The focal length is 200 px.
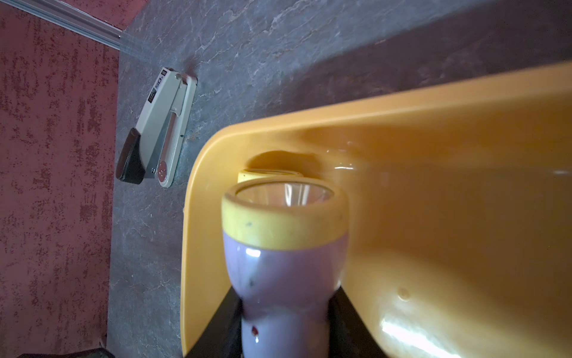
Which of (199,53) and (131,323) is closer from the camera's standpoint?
(199,53)

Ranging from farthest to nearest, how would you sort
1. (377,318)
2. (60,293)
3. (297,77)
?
(60,293) → (297,77) → (377,318)

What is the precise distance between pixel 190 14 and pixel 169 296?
0.371m

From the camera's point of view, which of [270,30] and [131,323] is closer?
[270,30]

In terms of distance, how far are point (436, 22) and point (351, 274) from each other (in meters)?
0.141

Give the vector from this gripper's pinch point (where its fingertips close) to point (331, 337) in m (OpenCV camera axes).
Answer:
(0.017, 0.004, -0.022)

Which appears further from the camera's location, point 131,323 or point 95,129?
point 95,129

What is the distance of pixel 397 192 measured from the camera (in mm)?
111

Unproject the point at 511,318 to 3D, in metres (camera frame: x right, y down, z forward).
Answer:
(0.097, 0.057, 0.085)

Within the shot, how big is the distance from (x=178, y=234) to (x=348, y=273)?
0.239m

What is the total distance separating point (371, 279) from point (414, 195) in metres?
0.052

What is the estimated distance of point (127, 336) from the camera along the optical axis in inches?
15.51

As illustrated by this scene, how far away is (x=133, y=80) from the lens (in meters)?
0.417

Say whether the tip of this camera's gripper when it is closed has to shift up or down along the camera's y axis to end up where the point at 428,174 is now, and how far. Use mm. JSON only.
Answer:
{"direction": "up", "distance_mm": 51}

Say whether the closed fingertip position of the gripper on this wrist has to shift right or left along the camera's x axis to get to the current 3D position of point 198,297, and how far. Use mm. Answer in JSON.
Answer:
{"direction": "left", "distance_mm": 60}

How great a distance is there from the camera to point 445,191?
0.099 m

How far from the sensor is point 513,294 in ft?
0.278

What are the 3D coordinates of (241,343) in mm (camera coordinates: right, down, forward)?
(-15, 59, 75)

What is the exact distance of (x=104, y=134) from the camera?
1.700 ft

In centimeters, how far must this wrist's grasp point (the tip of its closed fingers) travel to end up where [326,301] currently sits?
3.6

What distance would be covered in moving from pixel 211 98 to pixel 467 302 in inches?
10.34

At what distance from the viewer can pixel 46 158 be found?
0.442m

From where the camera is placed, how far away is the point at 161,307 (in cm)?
30.5

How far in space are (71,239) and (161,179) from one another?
0.397m

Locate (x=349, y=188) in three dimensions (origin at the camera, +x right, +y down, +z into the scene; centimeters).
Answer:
(4.2, 0.8, 12.7)

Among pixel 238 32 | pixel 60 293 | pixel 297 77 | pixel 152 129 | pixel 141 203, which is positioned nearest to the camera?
pixel 297 77

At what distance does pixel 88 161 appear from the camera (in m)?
0.496
